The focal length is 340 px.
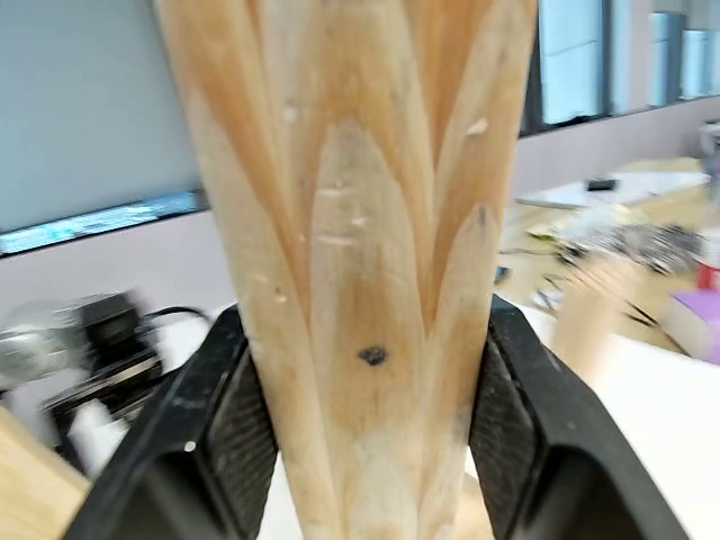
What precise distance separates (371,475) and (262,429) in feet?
0.086

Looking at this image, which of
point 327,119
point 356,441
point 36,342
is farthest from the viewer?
point 36,342

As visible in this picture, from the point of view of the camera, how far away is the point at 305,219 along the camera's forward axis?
0.052 meters

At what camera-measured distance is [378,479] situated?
0.248 ft

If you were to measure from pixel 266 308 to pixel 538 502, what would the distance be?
5.5 cm

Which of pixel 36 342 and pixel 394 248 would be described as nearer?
pixel 394 248

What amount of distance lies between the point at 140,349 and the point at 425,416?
271 millimetres

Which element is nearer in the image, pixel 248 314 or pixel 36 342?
pixel 248 314

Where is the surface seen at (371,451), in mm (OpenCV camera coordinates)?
(1, 35, 71)

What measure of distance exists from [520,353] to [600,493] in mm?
22

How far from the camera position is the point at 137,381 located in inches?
9.98

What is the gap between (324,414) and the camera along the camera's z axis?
0.218ft

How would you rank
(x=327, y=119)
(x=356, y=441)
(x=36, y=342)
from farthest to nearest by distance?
(x=36, y=342) > (x=356, y=441) > (x=327, y=119)

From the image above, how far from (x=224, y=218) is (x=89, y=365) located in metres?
0.278

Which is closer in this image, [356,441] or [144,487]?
[144,487]

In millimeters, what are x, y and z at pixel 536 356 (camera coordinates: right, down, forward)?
(30, 13, 60)

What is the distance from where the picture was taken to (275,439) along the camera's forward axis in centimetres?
7.4

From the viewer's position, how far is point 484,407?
67mm

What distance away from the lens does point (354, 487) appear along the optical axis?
0.250 ft

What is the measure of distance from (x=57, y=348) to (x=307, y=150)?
0.334 m

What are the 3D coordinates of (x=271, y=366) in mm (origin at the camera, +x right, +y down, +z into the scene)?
(-17, 15, 62)

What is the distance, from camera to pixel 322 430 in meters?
0.069

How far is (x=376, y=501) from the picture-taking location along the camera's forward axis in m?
0.079
